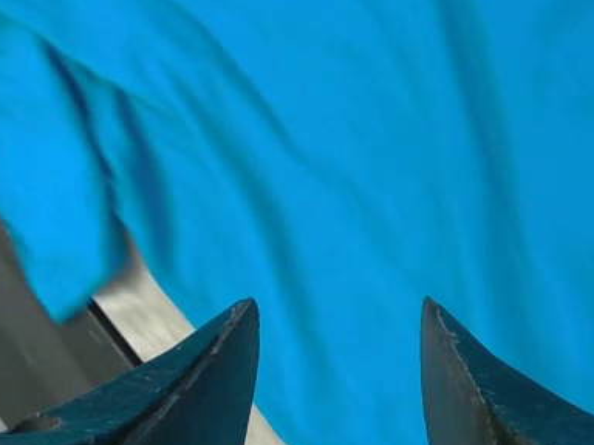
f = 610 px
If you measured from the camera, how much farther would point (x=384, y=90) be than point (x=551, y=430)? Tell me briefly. Seen from the camera, point (x=384, y=90) lies further off than point (x=551, y=430) by about 21.4 cm.
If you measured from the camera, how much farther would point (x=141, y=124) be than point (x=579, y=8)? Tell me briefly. Seen from the camera, point (x=141, y=124) lies further off than point (x=579, y=8) by about 10.3 cm.
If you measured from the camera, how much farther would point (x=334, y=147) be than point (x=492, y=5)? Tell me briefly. Seen from the camera, point (x=334, y=147) lies further off than point (x=492, y=5) by about 4.0 cm.
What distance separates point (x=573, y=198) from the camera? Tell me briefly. Point (x=573, y=198) sits 25.1 cm from the camera.
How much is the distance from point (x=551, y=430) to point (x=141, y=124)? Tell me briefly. Between point (x=551, y=430) and point (x=141, y=124), the distance is 30.9 cm.
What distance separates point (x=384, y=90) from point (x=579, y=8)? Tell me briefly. From point (x=384, y=90) to point (x=579, y=8) it is 9.0 cm.
